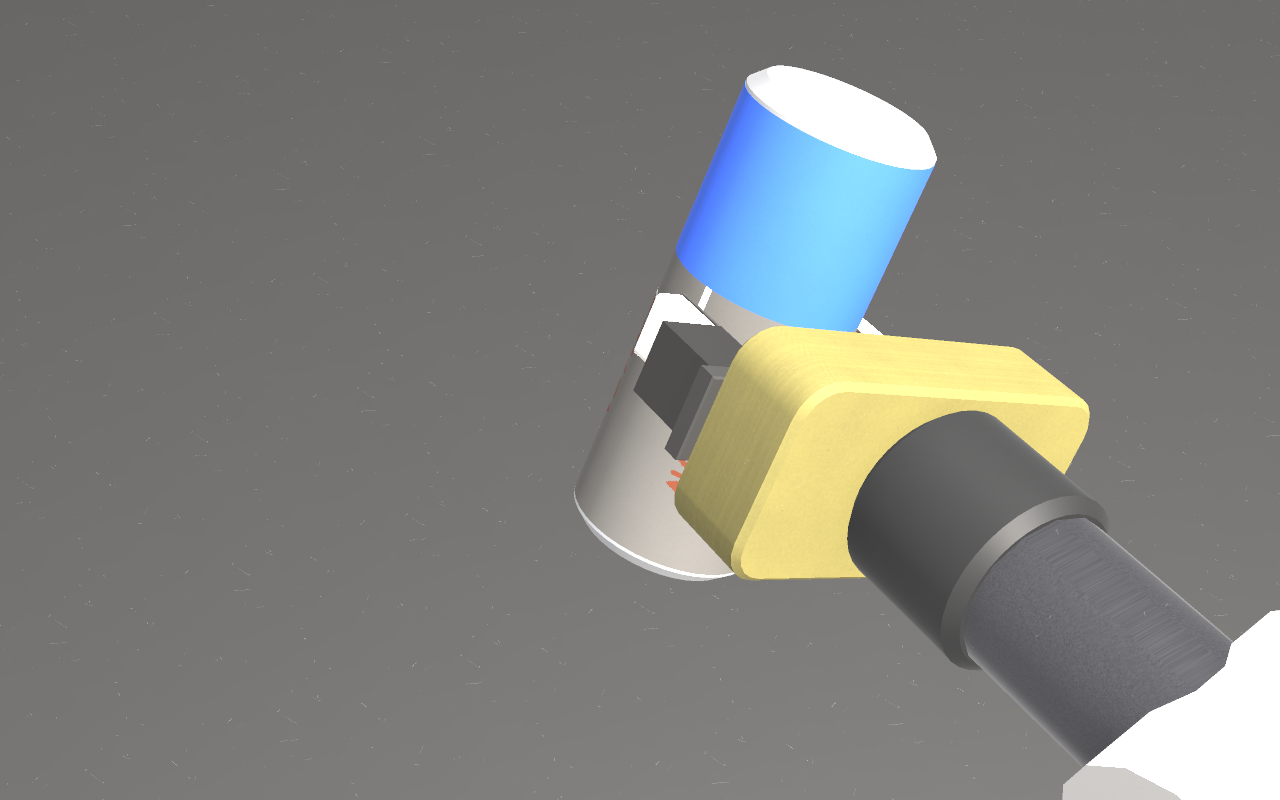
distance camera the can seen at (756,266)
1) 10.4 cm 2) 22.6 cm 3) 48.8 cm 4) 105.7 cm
3) 48.8 cm
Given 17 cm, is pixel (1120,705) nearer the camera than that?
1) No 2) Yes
1) No
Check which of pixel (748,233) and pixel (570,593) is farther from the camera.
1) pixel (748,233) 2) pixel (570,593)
2) pixel (570,593)
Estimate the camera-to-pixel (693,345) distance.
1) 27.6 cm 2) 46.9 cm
2) 46.9 cm
